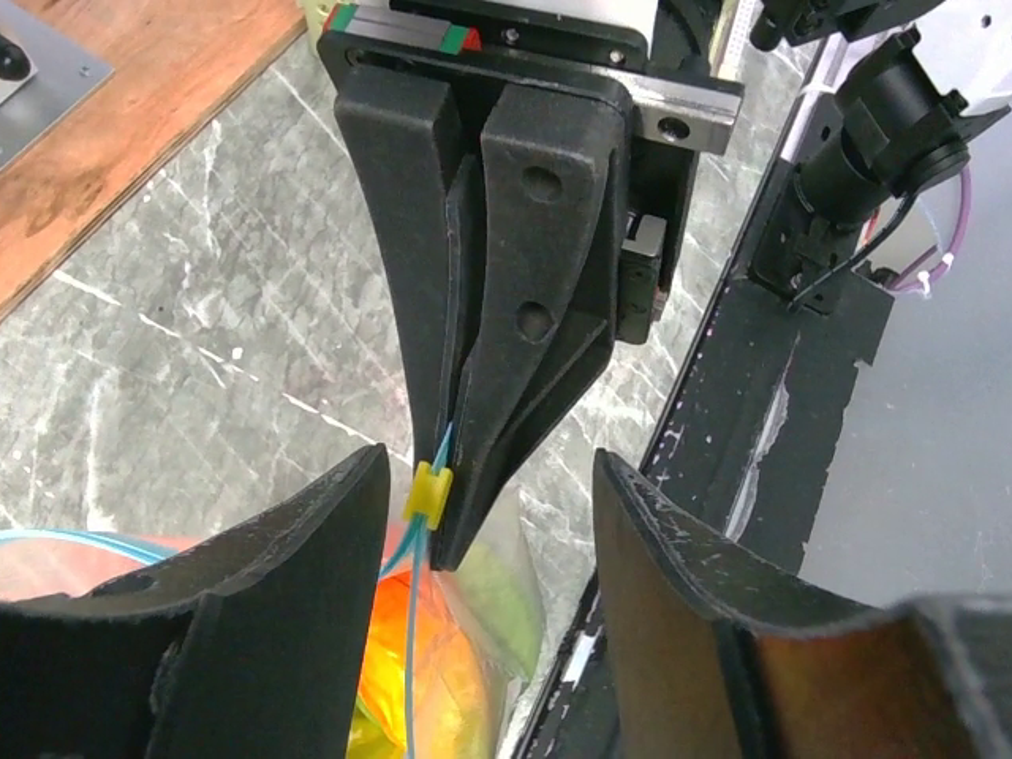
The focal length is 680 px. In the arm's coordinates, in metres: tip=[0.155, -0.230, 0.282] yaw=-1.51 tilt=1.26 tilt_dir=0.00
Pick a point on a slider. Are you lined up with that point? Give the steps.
Slider: pixel (429, 495)
Where the gripper would land, going straight down: (480, 479)
Gap right in the image ≈ -0.012 m
Gap up in the image ≈ -0.004 m
Image right, in the arm's axes = (cos(yaw), sin(yaw)) = (cos(-1.51), sin(-1.51)) = (0.061, -0.998)
Image up, in the arm's axes = (-sin(yaw), cos(yaw)) = (0.998, 0.061)
Move = gap right × image right + gap up × image up = -0.012 × (0.061, -0.998) + (-0.004) × (0.998, 0.061) = (-0.005, 0.012) m
Target = tip + move = (0.155, -0.230) + (-0.005, 0.012) = (0.150, -0.218) m
Length of the move = √((-0.005)² + 0.012²) = 0.013 m
Lined up (within 0.02 m)? 0.013 < 0.02, so yes
